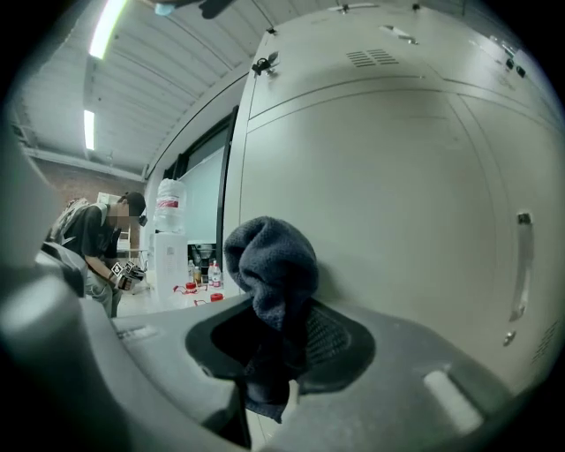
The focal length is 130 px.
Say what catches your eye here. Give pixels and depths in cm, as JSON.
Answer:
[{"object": "pale locker door", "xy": [388, 204], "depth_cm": 8.8}, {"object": "cloth", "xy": [272, 262], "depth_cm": 7.4}]

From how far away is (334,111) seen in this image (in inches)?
4.48

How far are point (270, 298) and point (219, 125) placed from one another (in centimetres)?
252.7

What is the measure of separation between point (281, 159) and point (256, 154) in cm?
4.2

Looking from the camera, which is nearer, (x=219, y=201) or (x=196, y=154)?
(x=219, y=201)

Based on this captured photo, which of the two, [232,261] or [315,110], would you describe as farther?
[315,110]

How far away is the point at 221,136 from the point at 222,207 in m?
1.351

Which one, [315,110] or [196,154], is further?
[196,154]

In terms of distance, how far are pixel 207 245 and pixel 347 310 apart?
75.12 inches

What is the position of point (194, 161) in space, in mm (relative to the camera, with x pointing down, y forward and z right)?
(-1231, 2089, -1658)

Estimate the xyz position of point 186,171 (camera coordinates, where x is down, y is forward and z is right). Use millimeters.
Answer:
(-1105, 2231, -1935)

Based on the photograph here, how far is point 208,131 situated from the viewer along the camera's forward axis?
5.935ft

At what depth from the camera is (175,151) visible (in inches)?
85.17

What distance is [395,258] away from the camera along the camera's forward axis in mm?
82

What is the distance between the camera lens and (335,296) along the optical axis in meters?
0.100

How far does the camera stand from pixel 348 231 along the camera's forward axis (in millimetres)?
101

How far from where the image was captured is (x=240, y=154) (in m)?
0.172

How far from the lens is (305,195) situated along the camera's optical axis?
0.400ft
